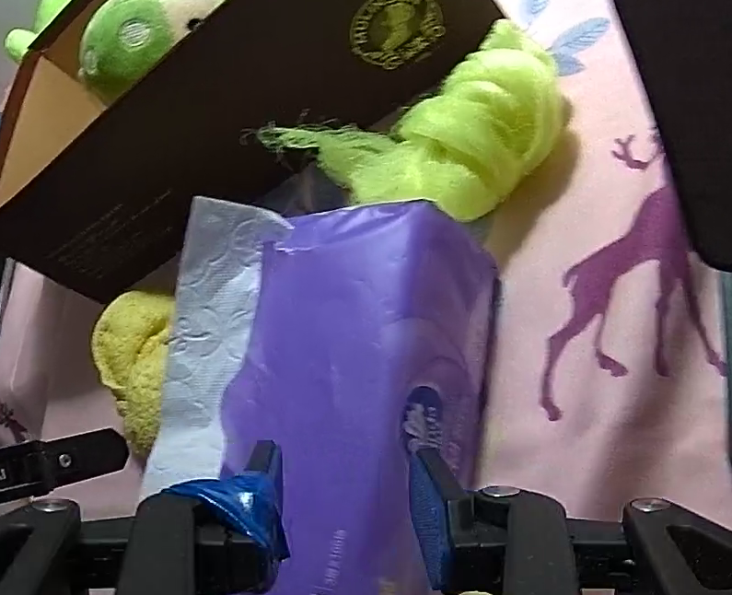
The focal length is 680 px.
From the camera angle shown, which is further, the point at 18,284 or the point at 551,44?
the point at 18,284

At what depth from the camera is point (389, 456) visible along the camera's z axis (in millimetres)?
206

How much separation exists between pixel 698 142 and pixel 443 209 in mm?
123

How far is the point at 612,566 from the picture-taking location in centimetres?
8.6

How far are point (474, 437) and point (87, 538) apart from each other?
0.182m

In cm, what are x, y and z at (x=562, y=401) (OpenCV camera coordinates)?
(7.1, 3.7, 23.9)

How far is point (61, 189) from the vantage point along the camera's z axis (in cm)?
35.0

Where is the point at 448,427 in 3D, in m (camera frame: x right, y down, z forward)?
(0.028, 0.044, 0.229)

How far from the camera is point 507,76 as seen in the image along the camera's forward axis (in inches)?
10.29

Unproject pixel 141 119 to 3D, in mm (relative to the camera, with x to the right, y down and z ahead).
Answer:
(-111, -88, 320)

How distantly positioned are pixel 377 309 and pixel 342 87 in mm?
159

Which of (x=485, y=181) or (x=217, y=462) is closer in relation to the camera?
(x=217, y=462)

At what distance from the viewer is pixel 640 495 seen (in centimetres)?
20.6

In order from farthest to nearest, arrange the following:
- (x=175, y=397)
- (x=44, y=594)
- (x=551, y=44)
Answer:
(x=551, y=44)
(x=175, y=397)
(x=44, y=594)

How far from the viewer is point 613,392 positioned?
0.212 m

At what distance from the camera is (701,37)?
0.139 m

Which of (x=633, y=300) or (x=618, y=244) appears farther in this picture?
(x=618, y=244)

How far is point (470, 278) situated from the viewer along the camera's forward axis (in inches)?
9.97

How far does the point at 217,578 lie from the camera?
9.3 cm

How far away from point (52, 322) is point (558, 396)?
44.5 cm

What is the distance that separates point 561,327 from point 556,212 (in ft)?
0.170

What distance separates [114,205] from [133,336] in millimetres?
80

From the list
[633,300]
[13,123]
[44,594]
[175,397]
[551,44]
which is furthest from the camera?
[13,123]
